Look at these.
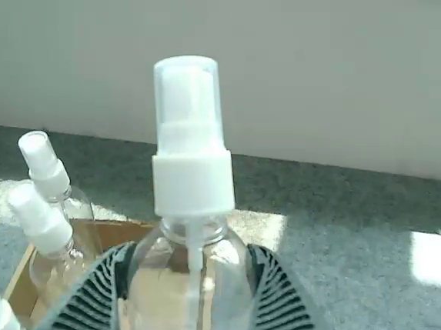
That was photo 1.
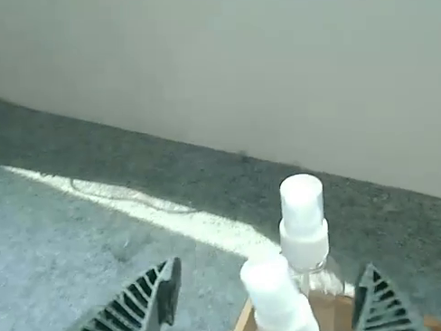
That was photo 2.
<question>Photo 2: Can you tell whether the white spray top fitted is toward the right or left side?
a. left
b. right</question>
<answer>b. right</answer>
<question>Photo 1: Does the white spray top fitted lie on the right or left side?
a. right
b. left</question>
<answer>b. left</answer>
